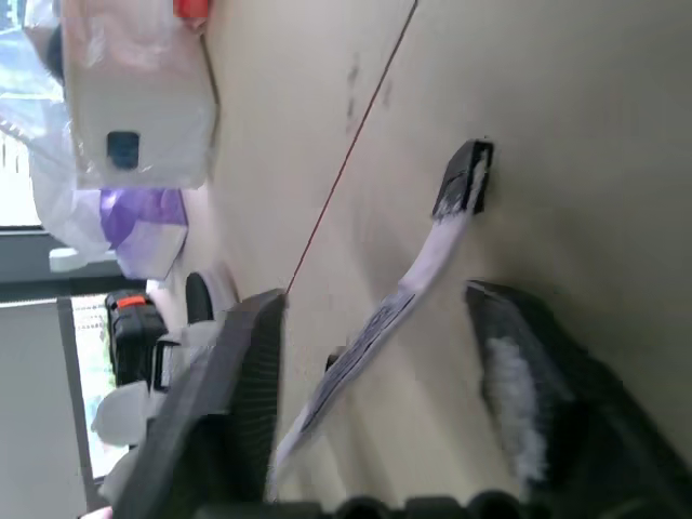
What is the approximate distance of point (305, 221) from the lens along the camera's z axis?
184 mm

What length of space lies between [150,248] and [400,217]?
1.284 feet

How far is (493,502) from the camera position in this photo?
61 mm

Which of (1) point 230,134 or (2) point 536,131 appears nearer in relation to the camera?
(2) point 536,131

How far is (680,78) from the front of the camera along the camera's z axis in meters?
0.065

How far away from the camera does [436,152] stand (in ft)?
0.350

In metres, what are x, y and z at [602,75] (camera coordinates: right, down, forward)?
(0.046, -0.034, 0.075)

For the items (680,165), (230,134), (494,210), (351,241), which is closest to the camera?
(680,165)

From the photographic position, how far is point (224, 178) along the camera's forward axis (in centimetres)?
29.2

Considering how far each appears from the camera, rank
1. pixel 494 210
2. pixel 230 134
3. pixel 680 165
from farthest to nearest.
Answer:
pixel 230 134
pixel 494 210
pixel 680 165

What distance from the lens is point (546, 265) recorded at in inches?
3.28

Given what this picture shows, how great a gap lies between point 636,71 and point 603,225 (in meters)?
0.026

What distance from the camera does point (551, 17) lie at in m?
0.081

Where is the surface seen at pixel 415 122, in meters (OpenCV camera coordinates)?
(0.019, -0.039, 0.115)

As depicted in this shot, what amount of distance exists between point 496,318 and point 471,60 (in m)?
0.060

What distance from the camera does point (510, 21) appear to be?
0.287 ft

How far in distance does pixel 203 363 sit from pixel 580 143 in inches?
3.10

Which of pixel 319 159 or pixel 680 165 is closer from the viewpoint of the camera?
pixel 680 165

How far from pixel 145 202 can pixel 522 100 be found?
40.8 cm

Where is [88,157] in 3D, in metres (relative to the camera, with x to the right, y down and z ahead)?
(-0.167, -0.068, 0.266)

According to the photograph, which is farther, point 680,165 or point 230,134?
point 230,134

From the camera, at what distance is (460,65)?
0.326 feet

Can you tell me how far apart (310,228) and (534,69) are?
114 mm
